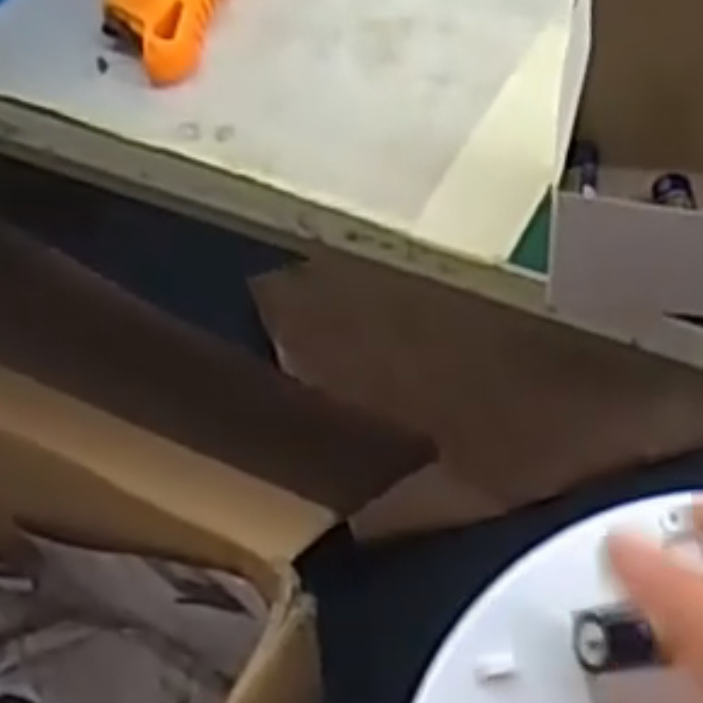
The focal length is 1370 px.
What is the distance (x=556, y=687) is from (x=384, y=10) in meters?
0.317

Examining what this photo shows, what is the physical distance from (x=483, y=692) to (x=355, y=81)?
11.13 inches

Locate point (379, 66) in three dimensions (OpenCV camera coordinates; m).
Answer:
(0.011, -0.102, 0.511)

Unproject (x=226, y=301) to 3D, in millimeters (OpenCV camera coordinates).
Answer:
(-121, -47, 1368)

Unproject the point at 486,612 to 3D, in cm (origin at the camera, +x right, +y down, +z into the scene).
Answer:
(2.8, 5.5, 28.5)

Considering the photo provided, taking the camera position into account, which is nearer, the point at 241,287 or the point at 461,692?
the point at 461,692

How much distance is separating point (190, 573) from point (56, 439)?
0.257ft

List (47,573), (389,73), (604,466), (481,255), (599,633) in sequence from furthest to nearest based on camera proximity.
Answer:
1. (604,466)
2. (47,573)
3. (389,73)
4. (481,255)
5. (599,633)

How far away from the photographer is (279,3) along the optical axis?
0.531 metres

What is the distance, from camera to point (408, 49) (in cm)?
51.6

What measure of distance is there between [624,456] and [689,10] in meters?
0.839

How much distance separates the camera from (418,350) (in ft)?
4.383

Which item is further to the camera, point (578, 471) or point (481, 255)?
point (578, 471)

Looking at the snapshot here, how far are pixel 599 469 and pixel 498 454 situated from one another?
10.2 centimetres

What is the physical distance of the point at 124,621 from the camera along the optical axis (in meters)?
0.696

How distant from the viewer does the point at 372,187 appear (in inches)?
18.75

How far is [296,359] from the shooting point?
1.377 m

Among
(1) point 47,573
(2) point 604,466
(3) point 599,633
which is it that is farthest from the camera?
(2) point 604,466

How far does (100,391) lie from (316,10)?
276mm

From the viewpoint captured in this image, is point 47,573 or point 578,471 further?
point 578,471

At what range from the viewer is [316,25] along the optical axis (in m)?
0.524

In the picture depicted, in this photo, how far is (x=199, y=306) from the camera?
135.7cm

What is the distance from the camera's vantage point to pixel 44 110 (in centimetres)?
50.7
